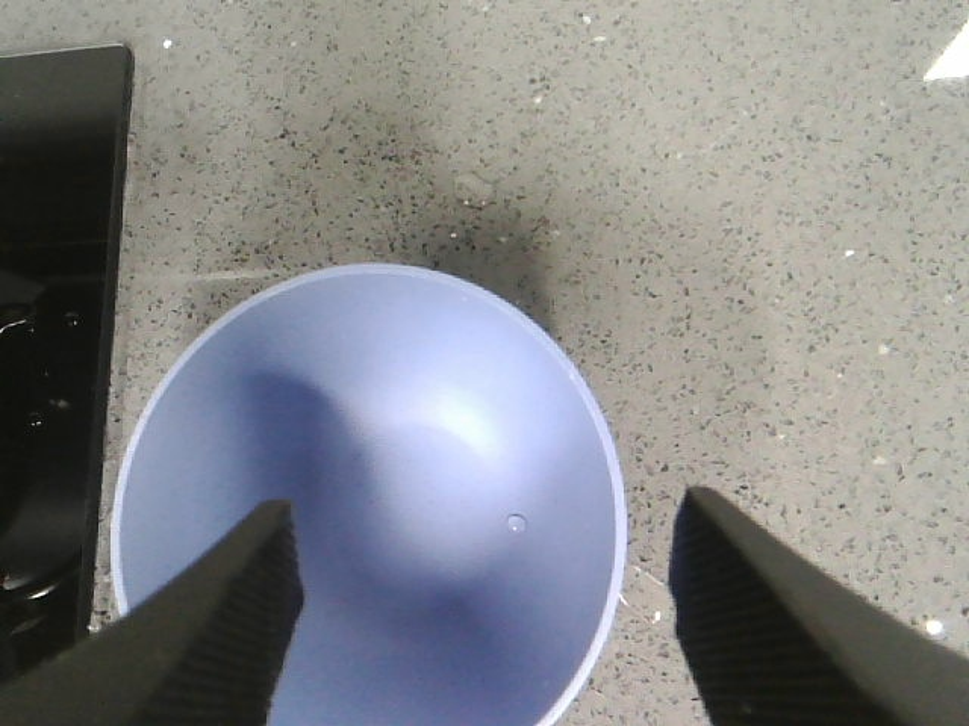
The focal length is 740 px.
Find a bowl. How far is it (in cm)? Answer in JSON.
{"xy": [388, 400], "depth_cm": 27.7}
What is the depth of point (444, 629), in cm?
25.1
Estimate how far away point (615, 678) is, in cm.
25.9
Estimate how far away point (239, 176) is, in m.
0.318
